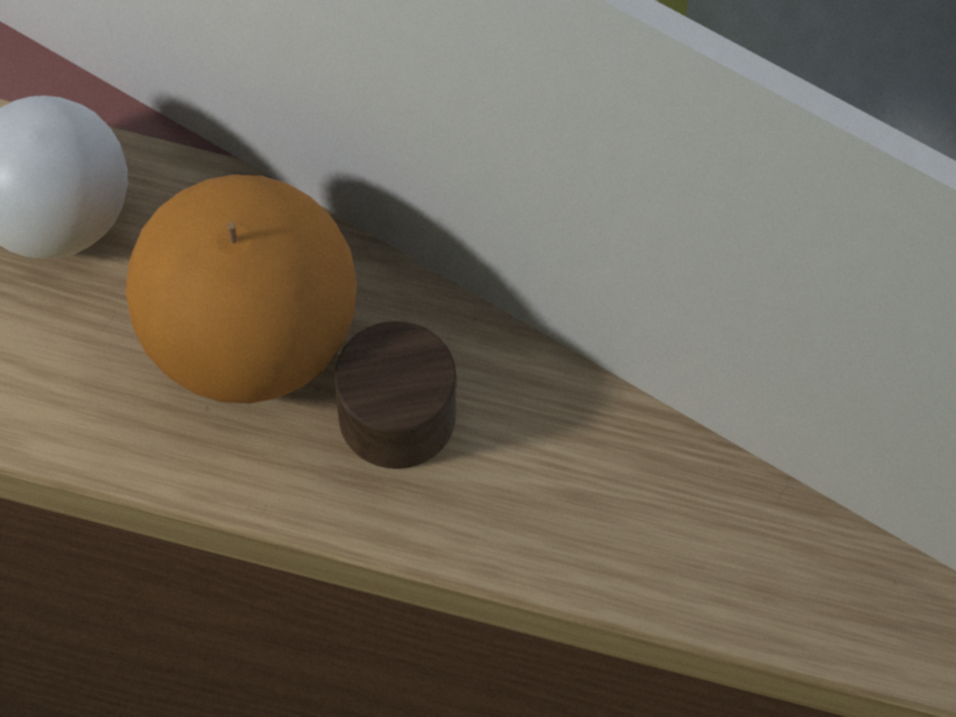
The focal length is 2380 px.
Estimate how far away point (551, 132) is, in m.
0.715
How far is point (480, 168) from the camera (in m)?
0.762
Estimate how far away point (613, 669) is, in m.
1.683
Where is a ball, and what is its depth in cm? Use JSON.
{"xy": [57, 177], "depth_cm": 80.4}
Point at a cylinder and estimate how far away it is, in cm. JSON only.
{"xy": [395, 394], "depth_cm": 79.2}
